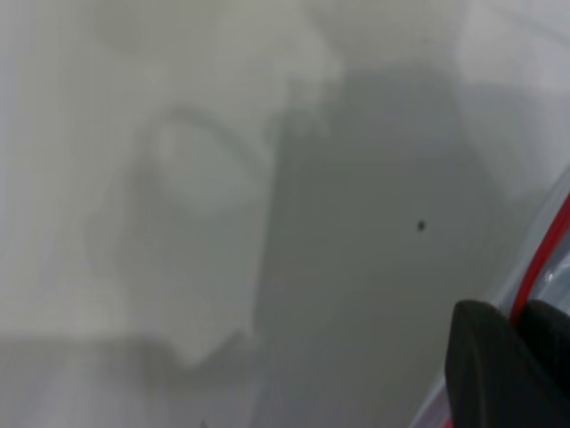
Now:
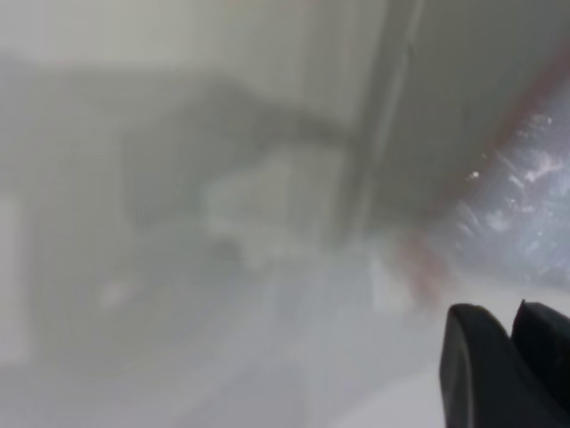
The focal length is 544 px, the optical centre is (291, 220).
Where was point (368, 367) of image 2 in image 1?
out of view
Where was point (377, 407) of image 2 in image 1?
out of view
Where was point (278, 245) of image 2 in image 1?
out of view
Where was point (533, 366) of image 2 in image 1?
on the gripper
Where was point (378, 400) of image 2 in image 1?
out of view
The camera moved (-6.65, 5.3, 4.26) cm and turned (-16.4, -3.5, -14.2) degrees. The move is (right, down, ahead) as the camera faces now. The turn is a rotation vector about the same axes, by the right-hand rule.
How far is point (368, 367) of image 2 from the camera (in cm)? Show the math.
In image 1: out of view, so can't triangulate
Estimated depth ≈ 19.4 cm
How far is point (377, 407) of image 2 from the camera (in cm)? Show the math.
In image 1: out of view, so can't triangulate
Estimated depth ≈ 19.7 cm
